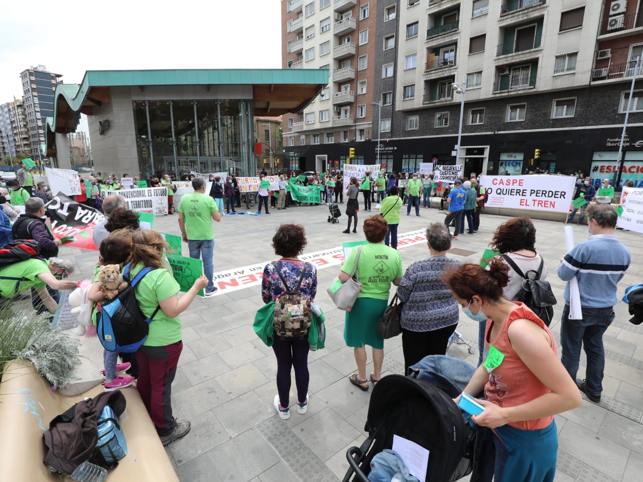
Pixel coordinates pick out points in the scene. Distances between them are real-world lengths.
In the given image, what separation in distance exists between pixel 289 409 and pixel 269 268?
1.43 m

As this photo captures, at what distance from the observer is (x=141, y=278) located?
2514 millimetres

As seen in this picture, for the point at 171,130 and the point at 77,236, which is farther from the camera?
the point at 171,130

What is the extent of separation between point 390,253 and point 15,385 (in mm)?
2973

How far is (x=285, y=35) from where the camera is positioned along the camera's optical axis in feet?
172

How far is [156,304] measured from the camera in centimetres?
255

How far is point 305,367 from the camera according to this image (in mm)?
3087

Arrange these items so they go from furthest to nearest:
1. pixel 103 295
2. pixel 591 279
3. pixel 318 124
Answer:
pixel 318 124 → pixel 591 279 → pixel 103 295

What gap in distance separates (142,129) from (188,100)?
3.47 m

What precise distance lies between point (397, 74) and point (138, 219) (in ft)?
128

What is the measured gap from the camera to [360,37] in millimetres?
41881

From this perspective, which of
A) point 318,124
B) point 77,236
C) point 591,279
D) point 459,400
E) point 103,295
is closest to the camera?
point 459,400

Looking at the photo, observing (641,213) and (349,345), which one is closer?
(349,345)

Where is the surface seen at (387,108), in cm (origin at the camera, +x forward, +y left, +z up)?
(3929, -745, 1514)

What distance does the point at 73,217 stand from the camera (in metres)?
5.25

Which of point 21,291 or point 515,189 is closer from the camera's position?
point 21,291

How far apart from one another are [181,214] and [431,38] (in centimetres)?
3624

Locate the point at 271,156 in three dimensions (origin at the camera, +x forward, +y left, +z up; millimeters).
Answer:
(64669, 9548, 15955)

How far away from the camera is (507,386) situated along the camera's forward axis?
5.65 feet

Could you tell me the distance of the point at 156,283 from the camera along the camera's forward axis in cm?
249

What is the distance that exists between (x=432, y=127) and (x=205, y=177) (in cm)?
2528

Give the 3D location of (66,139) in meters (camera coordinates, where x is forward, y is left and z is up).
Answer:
(41.88, 31.70, 12.62)

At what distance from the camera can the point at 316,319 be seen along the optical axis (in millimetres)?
2972
